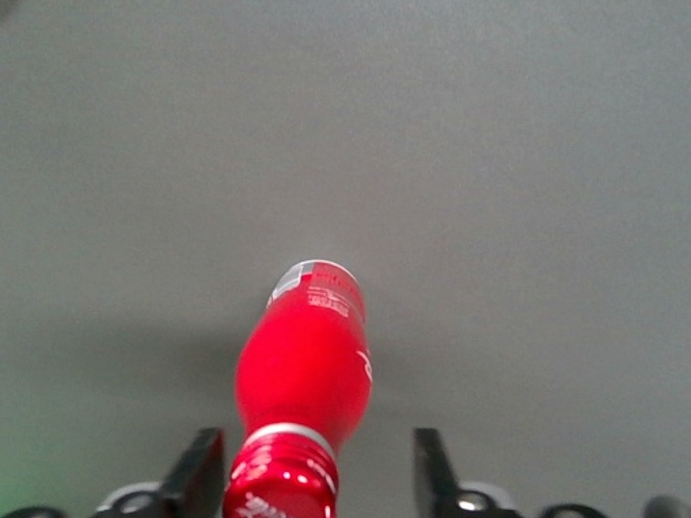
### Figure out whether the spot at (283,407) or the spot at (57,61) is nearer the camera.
The spot at (283,407)

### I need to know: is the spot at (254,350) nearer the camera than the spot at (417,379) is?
Yes

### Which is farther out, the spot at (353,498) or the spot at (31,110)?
The spot at (353,498)

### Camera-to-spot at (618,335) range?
Around 0.324 m

